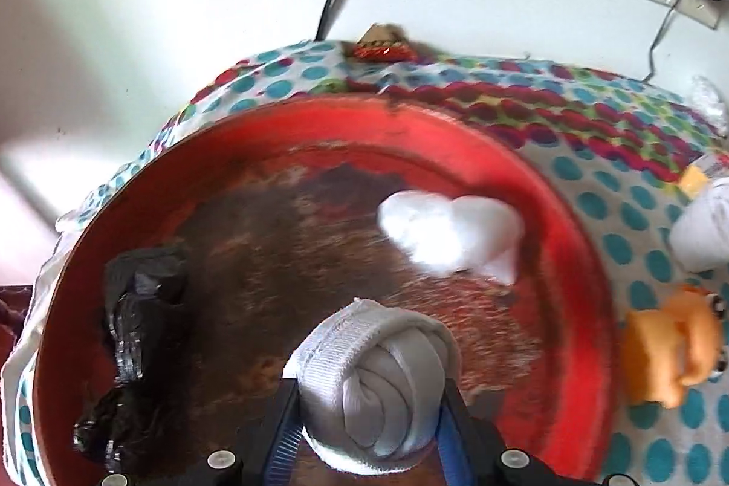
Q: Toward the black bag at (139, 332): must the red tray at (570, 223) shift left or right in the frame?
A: left
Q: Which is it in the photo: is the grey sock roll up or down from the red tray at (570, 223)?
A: down
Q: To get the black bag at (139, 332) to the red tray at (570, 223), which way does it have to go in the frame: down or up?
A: up
